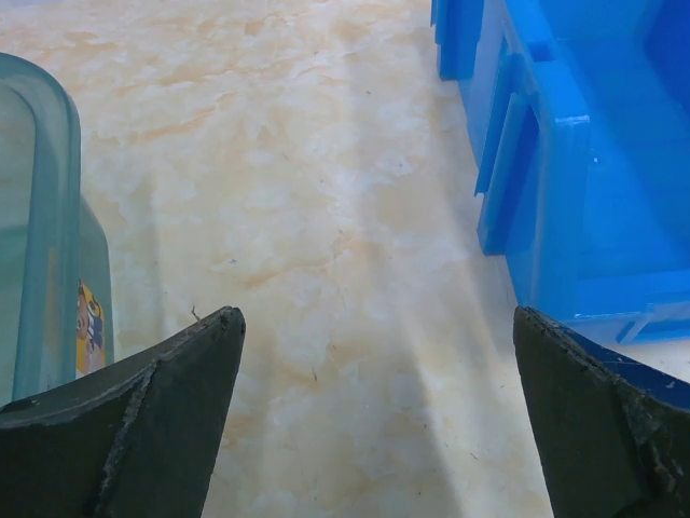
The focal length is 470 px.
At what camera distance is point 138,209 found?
271 millimetres

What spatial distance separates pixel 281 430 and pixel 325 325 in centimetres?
5.0

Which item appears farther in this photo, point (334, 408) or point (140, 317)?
point (140, 317)

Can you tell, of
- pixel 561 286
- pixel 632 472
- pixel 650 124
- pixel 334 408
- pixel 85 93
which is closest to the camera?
pixel 632 472

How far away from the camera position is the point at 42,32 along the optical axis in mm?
379

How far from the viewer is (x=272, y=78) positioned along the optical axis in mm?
321

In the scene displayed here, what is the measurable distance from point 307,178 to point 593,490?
0.703 feet

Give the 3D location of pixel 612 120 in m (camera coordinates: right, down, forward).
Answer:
(0.160, -0.083, 0.266)

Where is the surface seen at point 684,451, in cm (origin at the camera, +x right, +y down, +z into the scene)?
(4.8, 2.8, 6.3)

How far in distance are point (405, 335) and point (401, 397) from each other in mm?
29

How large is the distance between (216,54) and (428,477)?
1.016 feet

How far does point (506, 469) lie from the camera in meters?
0.180

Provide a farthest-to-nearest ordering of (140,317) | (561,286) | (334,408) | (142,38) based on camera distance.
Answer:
(142,38) > (140,317) > (334,408) > (561,286)

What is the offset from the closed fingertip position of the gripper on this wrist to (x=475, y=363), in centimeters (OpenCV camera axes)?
(4.8, 2.7, 5.4)

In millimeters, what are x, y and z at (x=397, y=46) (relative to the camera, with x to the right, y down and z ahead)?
(37, -149, 325)

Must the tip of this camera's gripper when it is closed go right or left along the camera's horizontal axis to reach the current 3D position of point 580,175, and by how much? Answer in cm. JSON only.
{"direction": "right", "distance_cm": 5.8}

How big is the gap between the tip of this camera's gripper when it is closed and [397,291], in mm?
79

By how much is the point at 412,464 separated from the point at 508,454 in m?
0.039

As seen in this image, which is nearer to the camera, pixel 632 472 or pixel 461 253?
pixel 632 472

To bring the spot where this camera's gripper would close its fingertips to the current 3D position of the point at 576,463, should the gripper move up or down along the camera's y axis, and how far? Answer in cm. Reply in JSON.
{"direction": "down", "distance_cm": 2.5}

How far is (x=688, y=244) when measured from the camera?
0.218 m

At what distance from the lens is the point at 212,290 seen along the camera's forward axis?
23.8 cm

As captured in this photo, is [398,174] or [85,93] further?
[85,93]

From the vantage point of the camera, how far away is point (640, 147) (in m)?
0.253

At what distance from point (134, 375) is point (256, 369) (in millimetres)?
123

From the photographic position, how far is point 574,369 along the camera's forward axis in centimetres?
10.0

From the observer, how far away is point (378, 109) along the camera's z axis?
29.4 centimetres
